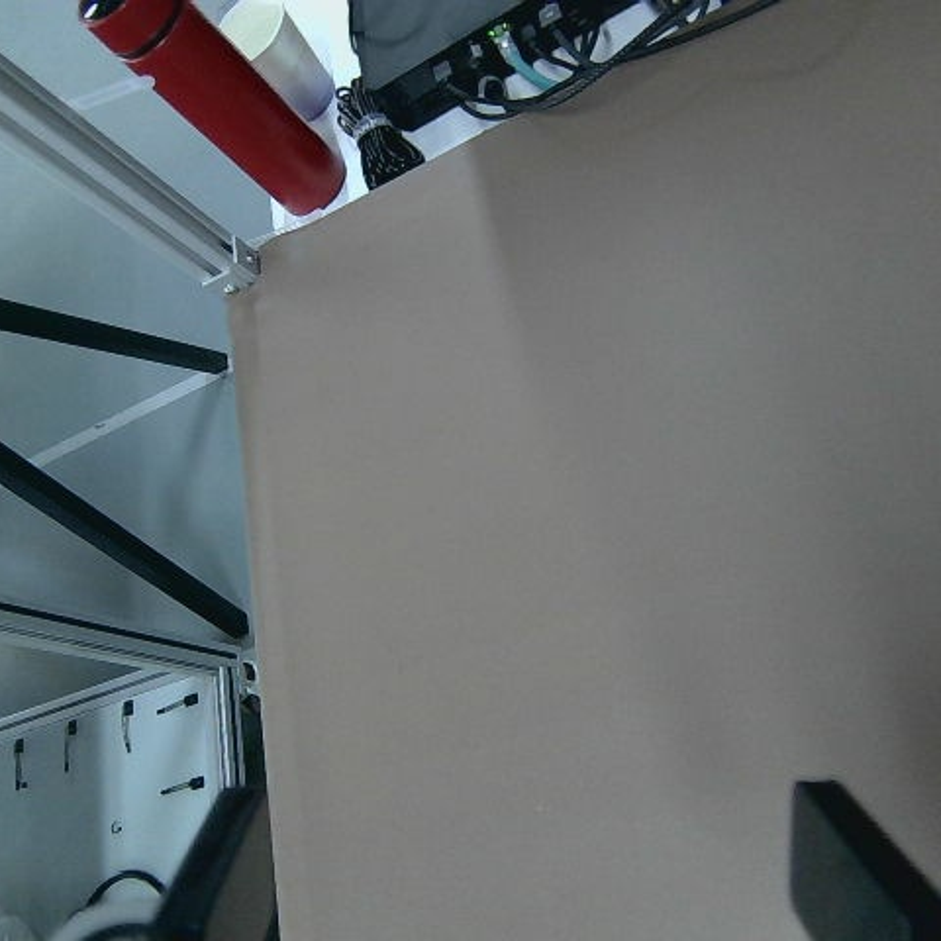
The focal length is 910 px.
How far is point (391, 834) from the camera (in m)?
0.489
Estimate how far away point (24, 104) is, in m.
0.495
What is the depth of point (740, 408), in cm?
48.1
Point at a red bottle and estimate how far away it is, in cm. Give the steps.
Location: (169, 44)
Edges: (189, 119), (244, 58)
Apparent size = sqrt((244 - 189)^2 + (119 - 58)^2) = 82 px
True size ≈ 5.8 cm
Distance from the camera = focal length * true size / apparent size = 910 * 5.8 / 82 = 64.4 cm
